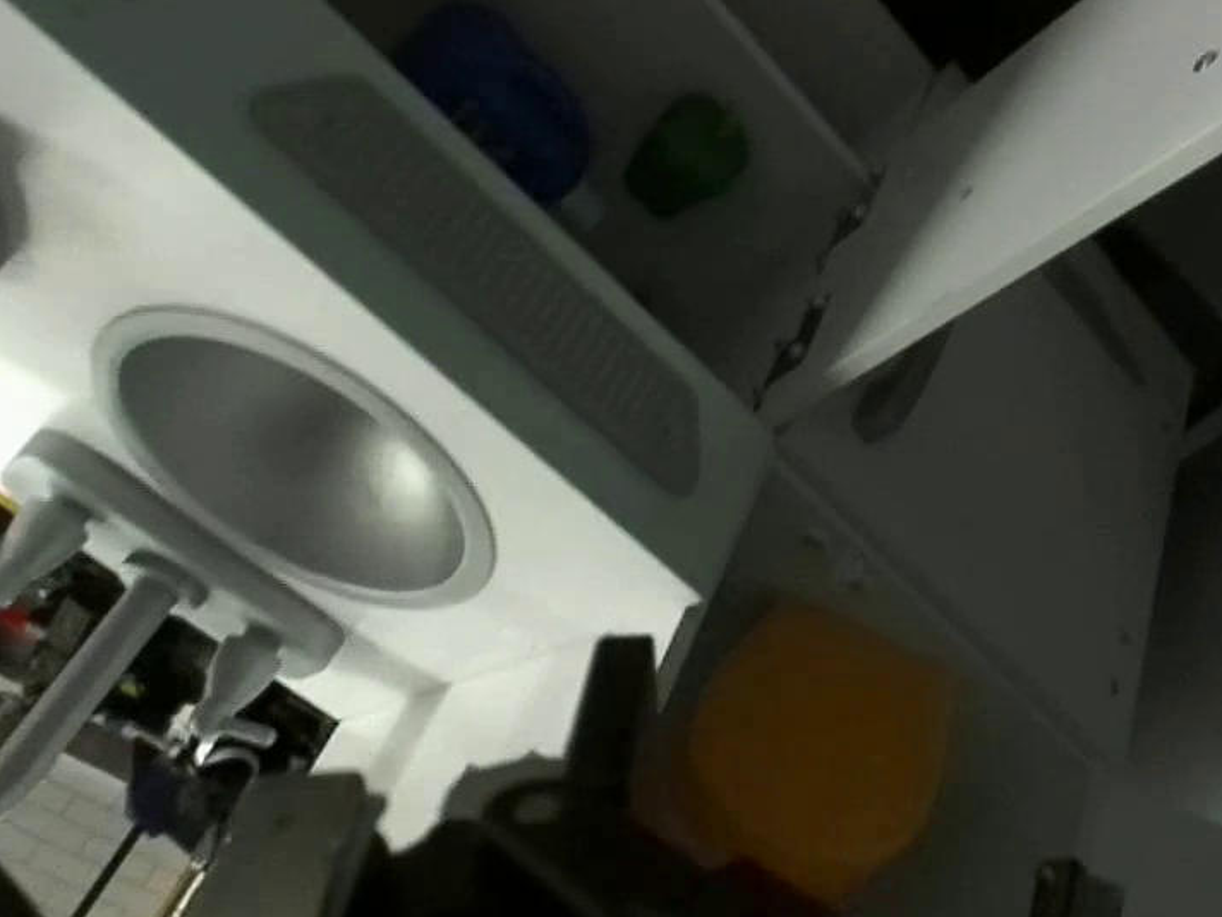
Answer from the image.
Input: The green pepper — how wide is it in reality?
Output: 6.4cm
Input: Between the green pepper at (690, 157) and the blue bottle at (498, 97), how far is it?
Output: 9.6cm
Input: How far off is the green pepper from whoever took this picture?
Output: 60.1cm
